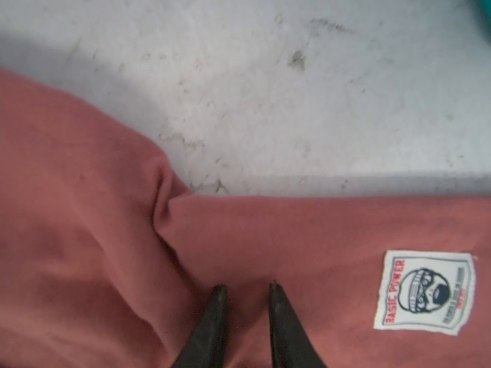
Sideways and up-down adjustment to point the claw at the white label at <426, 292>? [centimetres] Right by 8.2 centimetres, up by 0.3 centimetres
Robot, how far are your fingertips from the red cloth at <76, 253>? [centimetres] 7.6 centimetres
